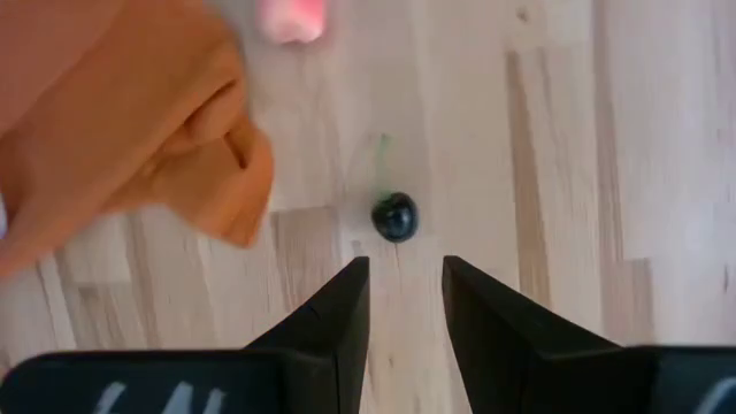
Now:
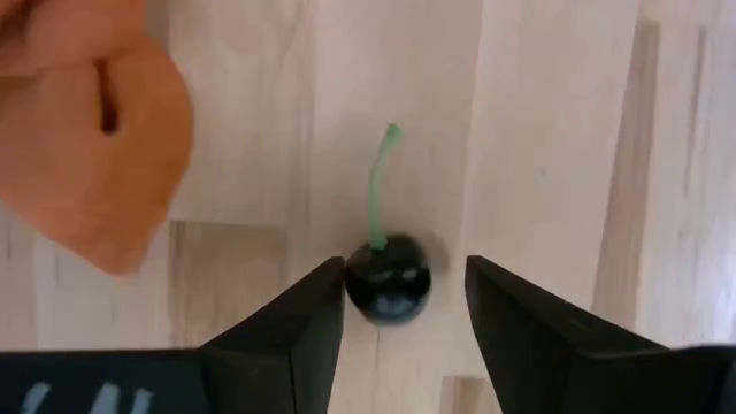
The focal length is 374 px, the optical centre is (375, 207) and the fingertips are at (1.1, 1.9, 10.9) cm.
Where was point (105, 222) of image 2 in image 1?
[236, 219]
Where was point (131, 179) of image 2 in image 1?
[251, 192]
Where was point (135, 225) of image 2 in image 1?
[253, 218]
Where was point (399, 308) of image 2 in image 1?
[403, 230]
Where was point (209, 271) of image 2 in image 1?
[296, 238]
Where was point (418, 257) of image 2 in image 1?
[408, 202]
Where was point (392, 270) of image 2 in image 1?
[395, 209]
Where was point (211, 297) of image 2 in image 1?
[299, 253]
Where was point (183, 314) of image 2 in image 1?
[285, 266]
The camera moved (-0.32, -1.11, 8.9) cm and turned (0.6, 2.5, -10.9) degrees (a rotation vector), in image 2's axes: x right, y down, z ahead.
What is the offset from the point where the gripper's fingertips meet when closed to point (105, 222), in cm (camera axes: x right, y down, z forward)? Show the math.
In image 1: (236, 219)
Lens distortion: small
Without the rotation = (236, 219) rotated by (-0.6, -2.5, 10.9) degrees = (217, 195)
Parallax in x = 217 - 105 = 112 px
Pixels from centre = 217 - 375 = -158 px
Depth = (focal length * move right - pixels from centre * move ahead) / parallax = (374 * (-0.32) - (-158) * 8.9) / 112 = (-119.68 - (-1406.2)) / 112 = 1286.52 / 112 = 11.5 cm
Right of the camera = (x - centre x) * depth / focal length = (105 - 375) * 11.5 / 374 = -8.3 cm
Down from the camera = (y - centre y) * depth / focal length = (222 - 207) * 11.5 / 374 = 0.5 cm
Offset = (right, down, depth) - fingertips = (-8.3, 0.5, 11.5) - (1.1, 1.9, 10.9) = (-9.4, -1.4, 0.6) cm
Between the fingers? no
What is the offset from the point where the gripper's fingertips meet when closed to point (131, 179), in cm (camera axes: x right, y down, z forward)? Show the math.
In image 1: (251, 192)
Lens distortion: small
Without the rotation = (251, 192) rotated by (-0.6, -2.5, 10.9) degrees = (238, 171)
Parallax in x = 238 - 131 = 107 px
Pixels from centre = 238 - 375 = -137 px
Depth = (focal length * move right - pixels from centre * move ahead) / parallax = (374 * (-0.32) - (-137) * 8.9) / 107 = (-119.68 - (-1219.3)) / 107 = 1099.62 / 107 = 10.3 cm
Right of the camera = (x - centre x) * depth / focal length = (131 - 375) * 10.3 / 374 = -6.7 cm
Down from the camera = (y - centre y) * depth / focal length = (179 - 207) * 10.3 / 374 = -0.8 cm
Offset = (right, down, depth) - fingertips = (-6.7, -0.8, 10.3) - (1.1, 1.9, 10.9) = (-7.8, -2.7, -0.6) cm
Between the fingers? no
